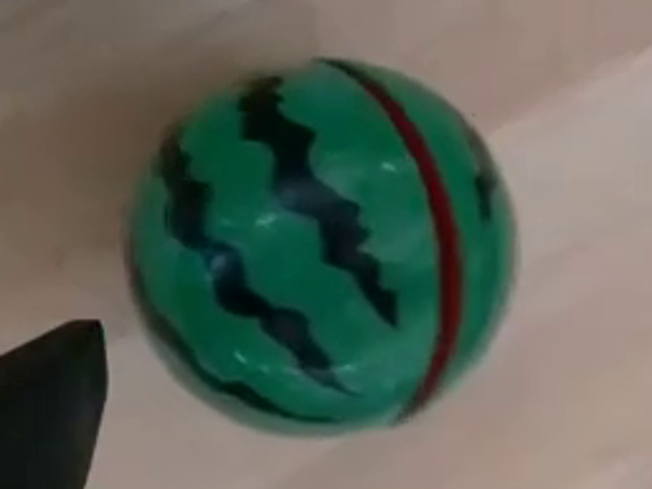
### How wide should I open the fingers to get around the dark-green striped watermelon seen at 323,247?
[A] 97 millimetres
[B] 175 millimetres
[C] 54 millimetres
C

### I'd like the distance from the camera to the dark-green striped watermelon seen at 323,247.
[A] 191 millimetres
[B] 339 millimetres
[C] 107 millimetres
[D] 61 millimetres
C

